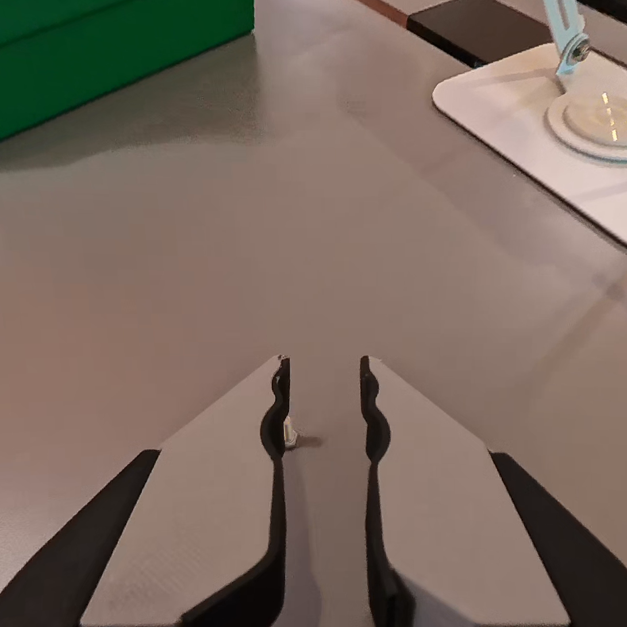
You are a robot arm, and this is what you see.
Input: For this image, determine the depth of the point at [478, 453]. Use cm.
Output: 8.9 centimeters
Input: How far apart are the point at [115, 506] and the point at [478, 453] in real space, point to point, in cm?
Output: 7.0 centimeters
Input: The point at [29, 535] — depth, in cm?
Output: 18.1 centimeters
